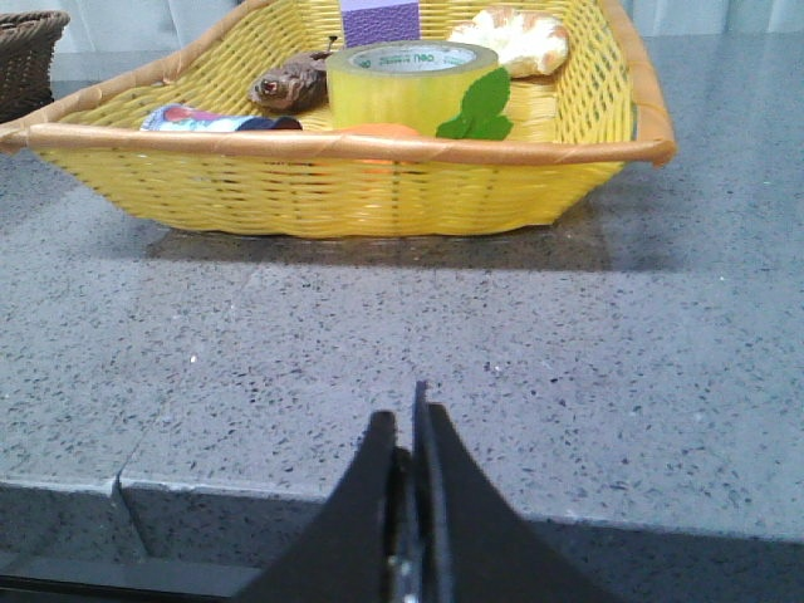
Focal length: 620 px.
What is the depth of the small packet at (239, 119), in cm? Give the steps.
Actual size ~ 8.0 cm
Edge pixels: (149, 116), (297, 121)
Size in pixels = sqrt((297 - 149)**2 + (121 - 116)**2) = 148 px
Depth = focal length * actual size / size in pixels = 620 * 8.0 / 148 = 33.5 cm
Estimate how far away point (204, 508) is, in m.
0.19
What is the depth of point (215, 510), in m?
0.19
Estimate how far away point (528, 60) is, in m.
0.47
